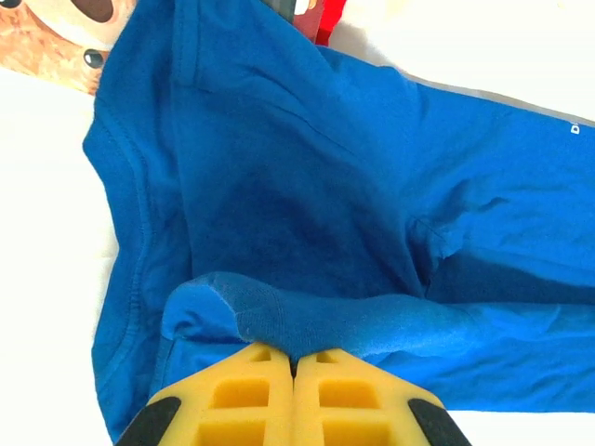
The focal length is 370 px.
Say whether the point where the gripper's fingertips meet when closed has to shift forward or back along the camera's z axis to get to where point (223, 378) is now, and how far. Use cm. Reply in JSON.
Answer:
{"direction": "back", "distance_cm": 2.2}

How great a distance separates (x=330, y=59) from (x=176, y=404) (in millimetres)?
216

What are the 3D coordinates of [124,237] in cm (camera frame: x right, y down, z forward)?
(-9.9, 0.7, 21.6)

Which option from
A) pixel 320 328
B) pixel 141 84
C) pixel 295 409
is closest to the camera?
pixel 295 409

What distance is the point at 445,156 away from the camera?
263 millimetres

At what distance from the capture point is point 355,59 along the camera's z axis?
0.234m

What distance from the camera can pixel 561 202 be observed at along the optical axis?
0.937 ft

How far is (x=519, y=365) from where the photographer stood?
0.286m

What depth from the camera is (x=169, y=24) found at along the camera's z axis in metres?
0.181

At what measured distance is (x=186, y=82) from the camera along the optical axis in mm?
200

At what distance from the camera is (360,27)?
0.251 m

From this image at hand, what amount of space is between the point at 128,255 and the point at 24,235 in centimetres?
6.7

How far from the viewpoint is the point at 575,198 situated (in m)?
0.287

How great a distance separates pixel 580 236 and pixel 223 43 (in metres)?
0.304

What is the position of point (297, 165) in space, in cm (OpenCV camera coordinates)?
(0.4, -3.9, 23.8)

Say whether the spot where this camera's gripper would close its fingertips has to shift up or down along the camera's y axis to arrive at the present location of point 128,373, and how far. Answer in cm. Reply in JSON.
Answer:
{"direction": "down", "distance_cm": 5.7}

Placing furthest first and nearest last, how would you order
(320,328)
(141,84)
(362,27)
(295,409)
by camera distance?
1. (362,27)
2. (141,84)
3. (320,328)
4. (295,409)

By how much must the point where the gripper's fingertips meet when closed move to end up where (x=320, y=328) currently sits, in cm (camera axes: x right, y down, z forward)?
(0.6, -0.8, -0.1)

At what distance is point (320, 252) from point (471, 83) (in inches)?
6.70

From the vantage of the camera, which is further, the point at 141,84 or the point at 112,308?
the point at 112,308

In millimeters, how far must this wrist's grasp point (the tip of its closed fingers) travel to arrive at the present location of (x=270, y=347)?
12

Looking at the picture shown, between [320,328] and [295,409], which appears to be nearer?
[295,409]

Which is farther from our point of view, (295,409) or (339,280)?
(339,280)

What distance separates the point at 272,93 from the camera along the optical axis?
221 mm

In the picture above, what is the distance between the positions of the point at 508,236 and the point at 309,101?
18.3cm

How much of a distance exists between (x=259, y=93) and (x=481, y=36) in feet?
0.583

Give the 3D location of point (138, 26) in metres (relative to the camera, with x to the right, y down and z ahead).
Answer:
(-0.073, -0.095, 0.172)
